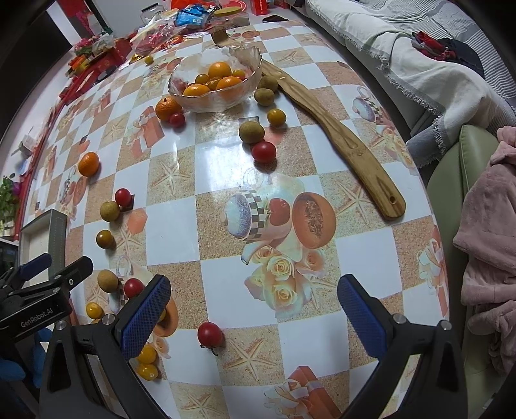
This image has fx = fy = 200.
(1) For someone opposite the camera, to bring the cherry tomato at (264, 151) closer to the brown round fruit at (108, 281), should I say move it to your right or left?
Solution: Right
(2) In the camera image, which way should you move to go from the red tomato at (210, 336) toward the brown round fruit at (108, 281), left or right?
Solution: Left
(3) If a waterline drawn on the image rose steadily from its bottom edge, which of the cherry tomato at (264, 151) or the red tomato at (210, 336) would it reach first?
Solution: The red tomato
